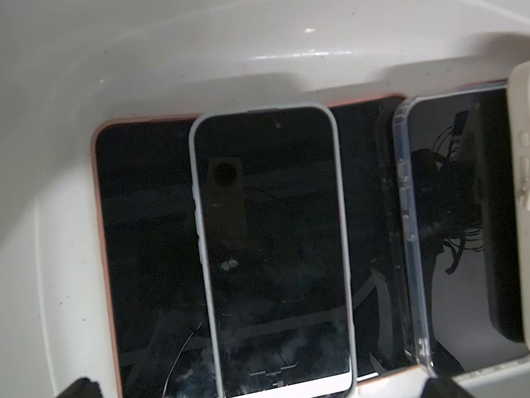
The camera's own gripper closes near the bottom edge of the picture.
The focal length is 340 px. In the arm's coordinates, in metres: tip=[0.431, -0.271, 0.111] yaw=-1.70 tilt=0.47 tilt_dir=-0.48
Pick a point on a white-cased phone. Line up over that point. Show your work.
White-cased phone: pixel (272, 258)
Going straight down, the gripper lands at: (234, 301)
Offset right in the picture ≈ 0.019 m
Offset up in the picture ≈ 0.020 m
Picture right, in the arm's axes = (cos(yaw), sin(yaw)) = (cos(-1.70), sin(-1.70)) = (-0.129, -0.992)
Picture up, in the arm's axes = (-sin(yaw), cos(yaw)) = (0.992, -0.129)
Move = offset right · picture right + offset up · picture up = 0.019 · (-0.129, -0.992) + 0.020 · (0.992, -0.129) = (0.017, -0.021) m
Goal = tip + move = (0.431, -0.271) + (0.017, -0.021) = (0.448, -0.292) m
Length of the move = √(0.017² + (-0.021)²) = 0.027 m
Lined up already (within 0.02 m)? 0.027 ≥ 0.02, so no
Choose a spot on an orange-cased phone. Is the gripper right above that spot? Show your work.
Orange-cased phone: pixel (144, 258)
Going straight down, the gripper lands at: (234, 301)
Offset right in the picture ≈ -0.044 m
Offset up in the picture ≈ 0.021 m
Picture right, in the arm's axes = (cos(yaw), sin(yaw)) = (cos(-1.70), sin(-1.70)) = (-0.129, -0.992)
Picture up, in the arm's axes = (-sin(yaw), cos(yaw)) = (0.992, -0.129)
Move = offset right · picture right + offset up · picture up = -0.044 · (-0.129, -0.992) + 0.021 · (0.992, -0.129) = (0.027, 0.041) m
Goal = tip + move = (0.431, -0.271) + (0.027, 0.041) = (0.458, -0.230) m
Length of the move = √(0.027² + 0.041²) = 0.049 m
Lined up (within 0.02 m)? 0.049 ≥ 0.02, so no
